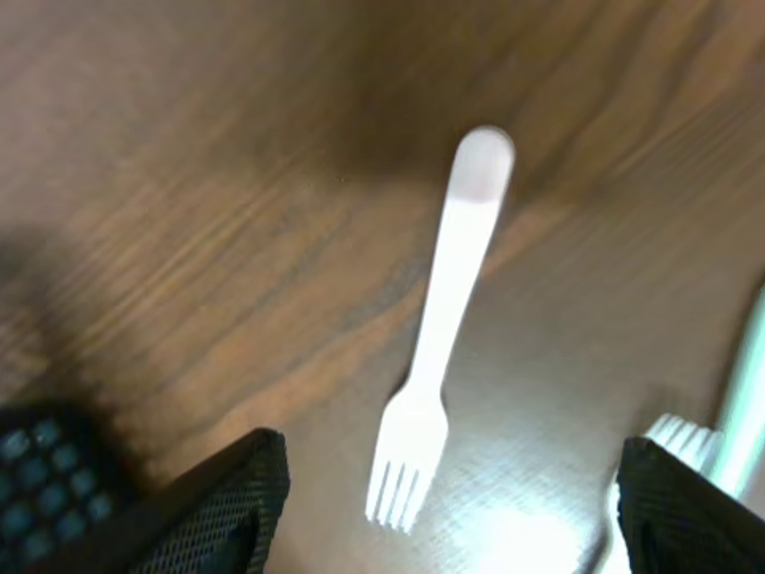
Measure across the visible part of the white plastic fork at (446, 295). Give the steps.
Physical size ~ 17.0 cm
Edge pixels: (389, 527), (489, 128)
Size in the image = sqrt((489 - 389)**2 + (527 - 128)**2) = 411 px
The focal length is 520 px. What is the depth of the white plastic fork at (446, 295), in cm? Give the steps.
Distance from the camera = focal length * physical size / size in the image = 520 * 17.0 / 411 = 21.5 cm
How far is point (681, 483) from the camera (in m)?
0.073
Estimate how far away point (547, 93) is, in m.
0.201
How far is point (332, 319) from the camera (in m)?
0.215
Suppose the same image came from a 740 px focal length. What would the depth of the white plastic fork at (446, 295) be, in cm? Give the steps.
Distance from the camera = focal length * physical size / size in the image = 740 * 17.0 / 411 = 30.6 cm
